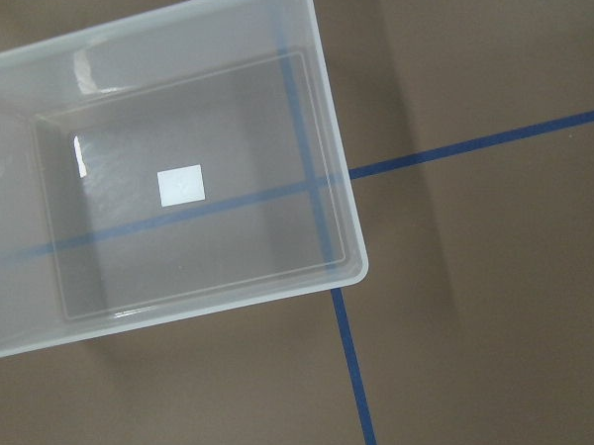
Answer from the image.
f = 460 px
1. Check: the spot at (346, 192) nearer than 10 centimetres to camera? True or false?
False.
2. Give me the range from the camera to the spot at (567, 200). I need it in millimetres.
424
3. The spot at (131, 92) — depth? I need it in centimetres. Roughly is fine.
47
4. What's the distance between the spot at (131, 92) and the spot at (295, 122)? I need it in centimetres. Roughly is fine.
17
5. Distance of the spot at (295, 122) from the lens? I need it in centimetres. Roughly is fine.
45
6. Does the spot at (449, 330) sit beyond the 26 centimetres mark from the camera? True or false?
True.
